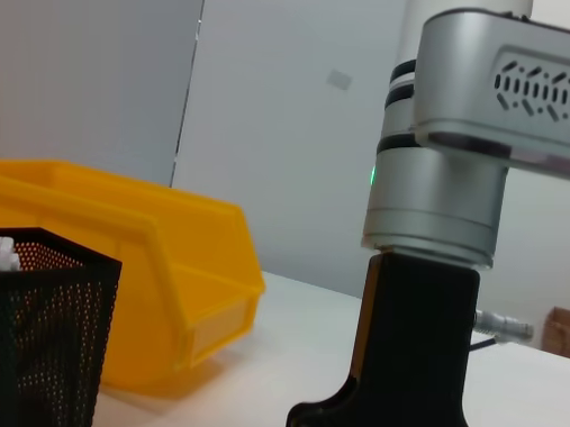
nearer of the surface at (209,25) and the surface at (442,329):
the surface at (442,329)
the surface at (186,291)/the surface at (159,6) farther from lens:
the surface at (159,6)
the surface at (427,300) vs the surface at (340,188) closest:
the surface at (427,300)
